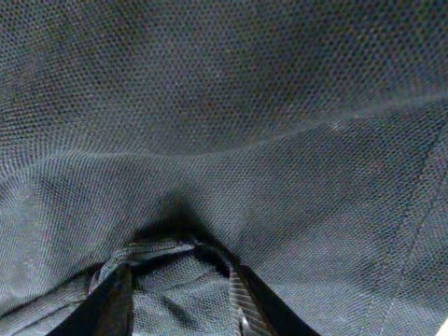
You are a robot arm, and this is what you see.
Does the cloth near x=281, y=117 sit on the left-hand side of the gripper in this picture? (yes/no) no
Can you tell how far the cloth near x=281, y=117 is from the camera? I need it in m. 0.076
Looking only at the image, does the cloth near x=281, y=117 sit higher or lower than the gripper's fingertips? higher
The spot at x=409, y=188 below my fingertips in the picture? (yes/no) no
